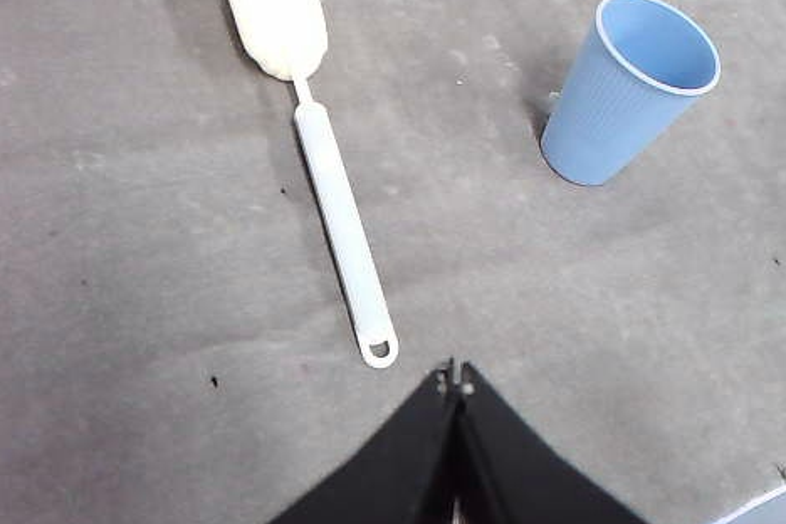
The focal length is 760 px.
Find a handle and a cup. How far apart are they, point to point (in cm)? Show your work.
Handle: pixel (377, 335), depth ≈ 39.5 cm
Cup: pixel (618, 98), depth ≈ 42.2 cm
Offset across the image ≈ 18.3 cm
Depth offset = 42.2 - 39.5 = 2.7 cm
Total distance = sqrt(offset across the image^2 + depth offset^2) = sqrt(18.3^2 + 2.7^2) = 18.5 cm
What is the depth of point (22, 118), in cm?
40.4
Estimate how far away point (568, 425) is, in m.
0.41
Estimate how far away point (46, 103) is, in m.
0.41
